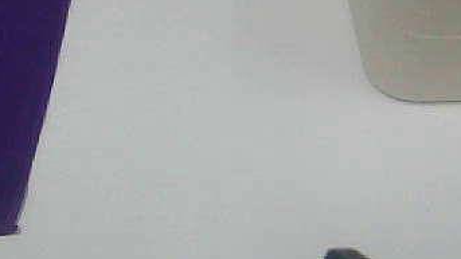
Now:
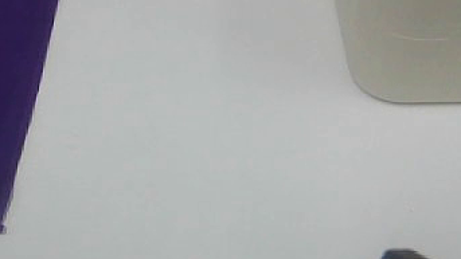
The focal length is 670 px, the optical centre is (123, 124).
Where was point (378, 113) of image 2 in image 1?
[393, 111]
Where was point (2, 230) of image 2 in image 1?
[16, 230]
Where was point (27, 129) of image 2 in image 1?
[40, 129]
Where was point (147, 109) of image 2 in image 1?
[160, 109]
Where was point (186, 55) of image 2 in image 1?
[198, 55]
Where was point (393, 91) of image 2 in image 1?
[407, 90]
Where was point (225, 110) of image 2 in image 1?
[238, 110]
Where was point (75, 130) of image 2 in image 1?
[89, 130]
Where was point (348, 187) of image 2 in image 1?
[363, 186]
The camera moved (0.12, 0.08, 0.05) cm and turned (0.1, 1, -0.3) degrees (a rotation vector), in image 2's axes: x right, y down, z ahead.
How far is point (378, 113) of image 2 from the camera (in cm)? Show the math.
Same point in image 1: (393, 111)
Lens distortion: small
Corrected for the turn = (393, 111) rotated by (-0.1, -1, 0.3) degrees = (380, 114)
Disparity in x = 380 - 378 = 2 px, too small to triangulate
Depth by eye: about 43.7 cm
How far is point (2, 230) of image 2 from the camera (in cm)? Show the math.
Same point in image 1: (16, 230)
Lens distortion: small
Corrected for the turn = (16, 230) rotated by (-0.1, -1, 0.3) degrees = (3, 231)
Disparity in x = 3 - 2 = 1 px, too small to triangulate
Depth by eye: about 40.9 cm
